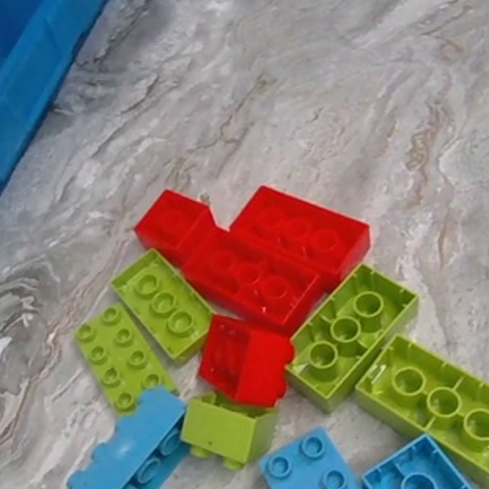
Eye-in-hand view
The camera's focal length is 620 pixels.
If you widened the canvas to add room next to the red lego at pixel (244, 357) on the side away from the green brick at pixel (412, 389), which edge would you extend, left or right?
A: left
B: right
A
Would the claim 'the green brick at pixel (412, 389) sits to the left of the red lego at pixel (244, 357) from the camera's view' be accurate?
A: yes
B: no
B
